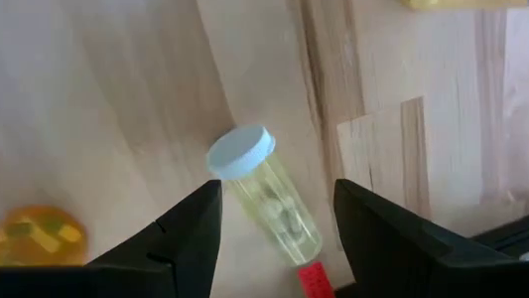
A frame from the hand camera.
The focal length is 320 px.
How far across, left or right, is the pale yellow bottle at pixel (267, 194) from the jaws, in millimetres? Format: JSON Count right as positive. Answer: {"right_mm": -5}
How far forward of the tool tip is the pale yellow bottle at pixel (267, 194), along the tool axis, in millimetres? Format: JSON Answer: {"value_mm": 29}
